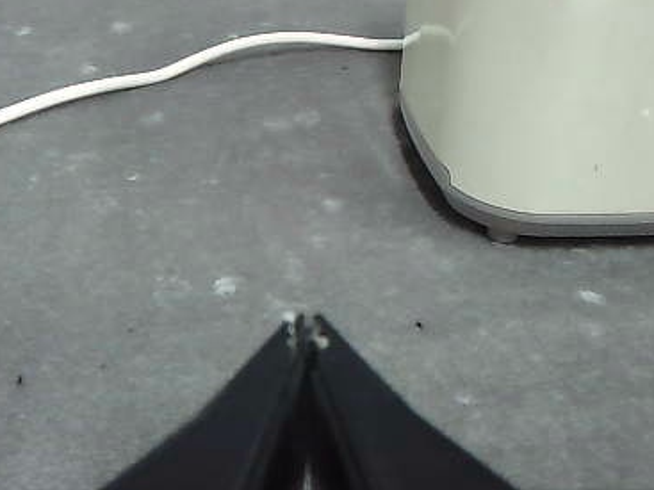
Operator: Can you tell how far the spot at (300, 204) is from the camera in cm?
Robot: It's about 37.9cm away.
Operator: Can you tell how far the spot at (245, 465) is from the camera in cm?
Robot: It's about 8.7cm away.
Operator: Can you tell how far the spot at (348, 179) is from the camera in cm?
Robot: It's about 39.9cm away.
